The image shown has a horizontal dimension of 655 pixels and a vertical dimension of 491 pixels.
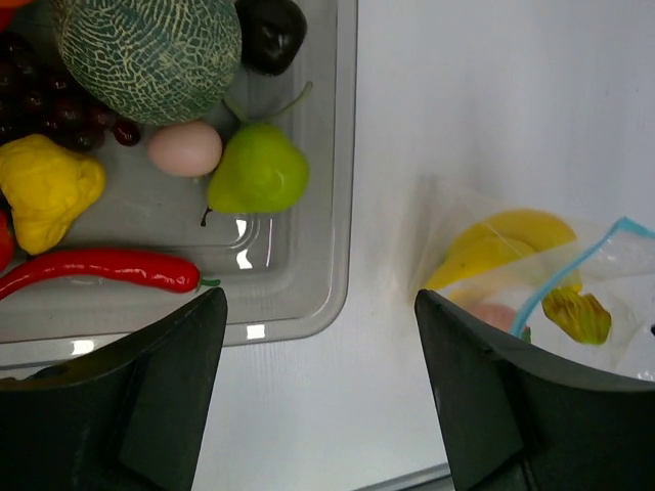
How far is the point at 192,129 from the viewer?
315mm

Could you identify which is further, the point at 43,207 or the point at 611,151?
the point at 611,151

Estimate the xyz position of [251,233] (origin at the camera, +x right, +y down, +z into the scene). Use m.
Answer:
(-0.075, -0.015, 0.385)

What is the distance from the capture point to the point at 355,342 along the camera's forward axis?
1.452 ft

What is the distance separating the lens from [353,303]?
435 mm

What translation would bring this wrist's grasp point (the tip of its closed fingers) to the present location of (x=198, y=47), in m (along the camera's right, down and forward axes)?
(-0.079, -0.143, 0.094)

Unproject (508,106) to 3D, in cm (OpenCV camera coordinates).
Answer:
(21.5, -17.1, 47.5)

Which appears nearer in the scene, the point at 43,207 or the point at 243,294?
the point at 43,207

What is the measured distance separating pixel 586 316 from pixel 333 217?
0.24 metres

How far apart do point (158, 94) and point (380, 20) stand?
258mm

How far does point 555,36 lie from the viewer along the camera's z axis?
48.5 cm

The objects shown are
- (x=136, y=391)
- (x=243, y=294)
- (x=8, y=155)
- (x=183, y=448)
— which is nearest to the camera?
(x=136, y=391)

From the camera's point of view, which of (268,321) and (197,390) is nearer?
(197,390)

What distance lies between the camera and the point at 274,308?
15.90 inches

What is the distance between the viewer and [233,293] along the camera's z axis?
38.7 cm

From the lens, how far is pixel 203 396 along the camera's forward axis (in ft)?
0.40

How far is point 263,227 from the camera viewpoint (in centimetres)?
38.9

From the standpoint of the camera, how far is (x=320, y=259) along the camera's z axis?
0.41 metres

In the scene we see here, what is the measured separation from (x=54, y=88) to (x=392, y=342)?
39.0 cm

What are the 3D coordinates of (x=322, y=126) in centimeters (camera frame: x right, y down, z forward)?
(-0.6, -12.2, 39.6)

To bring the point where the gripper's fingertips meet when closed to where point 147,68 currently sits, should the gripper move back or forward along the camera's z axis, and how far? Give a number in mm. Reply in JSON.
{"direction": "forward", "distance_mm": 87}

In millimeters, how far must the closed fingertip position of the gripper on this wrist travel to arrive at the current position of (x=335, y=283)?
276

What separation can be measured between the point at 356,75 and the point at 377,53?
0.107 ft

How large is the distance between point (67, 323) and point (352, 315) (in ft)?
0.87

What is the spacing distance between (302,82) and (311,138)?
0.05 m

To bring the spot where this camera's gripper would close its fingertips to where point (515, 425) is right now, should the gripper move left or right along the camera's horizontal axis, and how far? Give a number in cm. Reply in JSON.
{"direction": "right", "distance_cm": 3.7}

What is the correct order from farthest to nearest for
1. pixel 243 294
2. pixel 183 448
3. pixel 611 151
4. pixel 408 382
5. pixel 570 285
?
pixel 611 151
pixel 408 382
pixel 243 294
pixel 570 285
pixel 183 448
